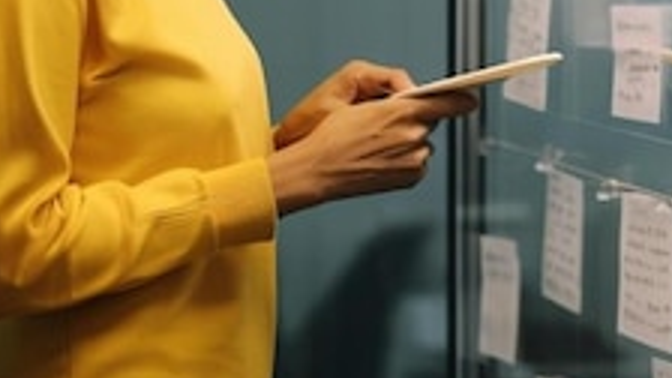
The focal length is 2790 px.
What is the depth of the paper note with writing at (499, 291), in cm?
315.4
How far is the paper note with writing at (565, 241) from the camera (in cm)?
302.3
